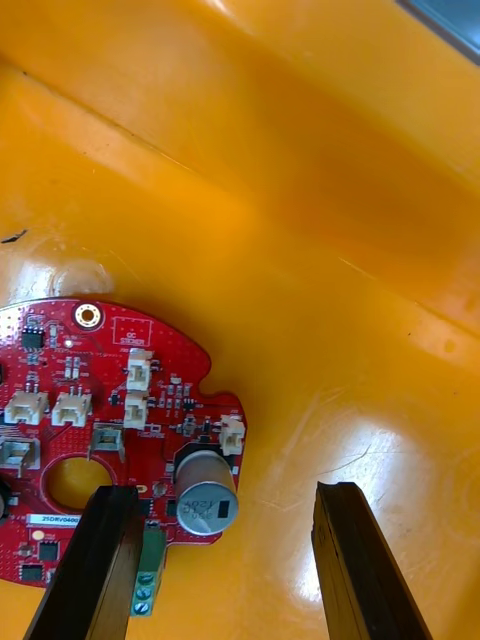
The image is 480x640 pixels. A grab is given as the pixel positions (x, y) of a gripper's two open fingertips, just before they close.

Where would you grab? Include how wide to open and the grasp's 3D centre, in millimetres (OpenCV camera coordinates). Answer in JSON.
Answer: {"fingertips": [[88, 476], [322, 458]], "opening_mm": 66, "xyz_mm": [-6, 44, 111]}

